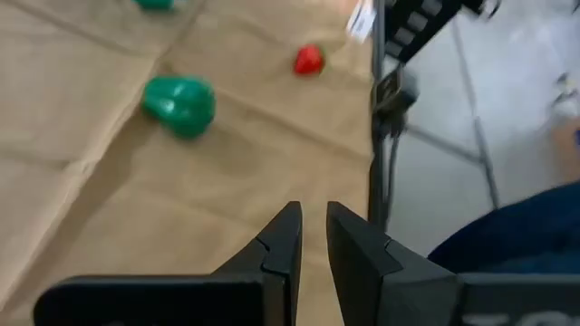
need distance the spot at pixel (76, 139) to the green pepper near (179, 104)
about 7.6 cm
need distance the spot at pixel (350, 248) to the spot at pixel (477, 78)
about 298.2 cm
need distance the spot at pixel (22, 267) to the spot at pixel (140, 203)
about 7.0 cm
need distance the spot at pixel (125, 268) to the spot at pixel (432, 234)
about 157.8 cm
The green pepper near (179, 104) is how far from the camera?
about 22.0 cm
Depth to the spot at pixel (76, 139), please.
about 20.9 cm
